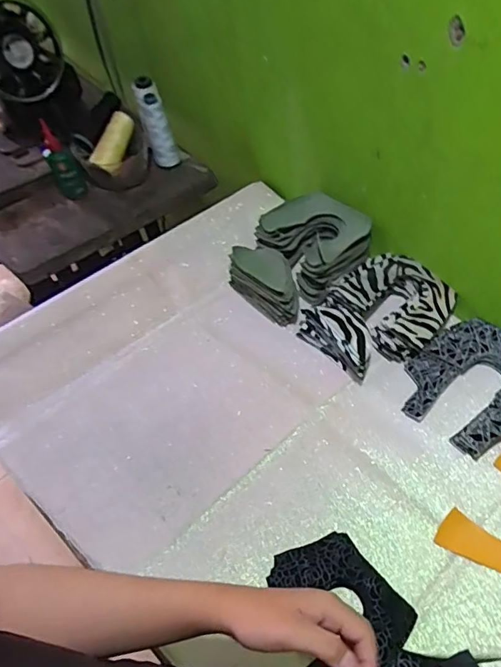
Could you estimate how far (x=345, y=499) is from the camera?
574mm

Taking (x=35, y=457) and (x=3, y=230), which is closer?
(x=35, y=457)

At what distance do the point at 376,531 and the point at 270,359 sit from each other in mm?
301

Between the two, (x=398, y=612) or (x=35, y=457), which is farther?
(x=35, y=457)

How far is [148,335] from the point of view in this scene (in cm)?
80.3

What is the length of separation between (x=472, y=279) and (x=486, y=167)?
0.150 meters

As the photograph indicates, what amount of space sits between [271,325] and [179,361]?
150 mm

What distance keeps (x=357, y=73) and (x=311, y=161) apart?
0.681ft

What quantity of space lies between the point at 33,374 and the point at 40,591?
45.5 cm

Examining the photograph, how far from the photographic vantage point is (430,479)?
0.572 m

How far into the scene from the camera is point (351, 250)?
78.9 centimetres

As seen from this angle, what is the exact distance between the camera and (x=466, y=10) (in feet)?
1.791

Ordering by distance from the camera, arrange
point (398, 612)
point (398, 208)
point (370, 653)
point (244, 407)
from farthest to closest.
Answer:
point (398, 208) > point (244, 407) > point (398, 612) > point (370, 653)

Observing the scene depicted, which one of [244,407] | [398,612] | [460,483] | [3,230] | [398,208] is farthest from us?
[3,230]

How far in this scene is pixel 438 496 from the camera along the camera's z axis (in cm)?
55.5

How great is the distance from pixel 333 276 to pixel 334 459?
294mm

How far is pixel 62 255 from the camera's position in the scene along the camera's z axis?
0.970 metres

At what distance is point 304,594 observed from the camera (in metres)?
0.342

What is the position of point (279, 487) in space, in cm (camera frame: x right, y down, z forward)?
(4.0, 19.8, 60.1)

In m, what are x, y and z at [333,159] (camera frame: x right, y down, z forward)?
(0.170, -0.298, 0.993)

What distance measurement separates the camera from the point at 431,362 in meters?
0.671

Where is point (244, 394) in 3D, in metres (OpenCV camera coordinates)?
(0.001, 0.094, 0.699)

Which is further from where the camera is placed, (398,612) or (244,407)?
(244,407)
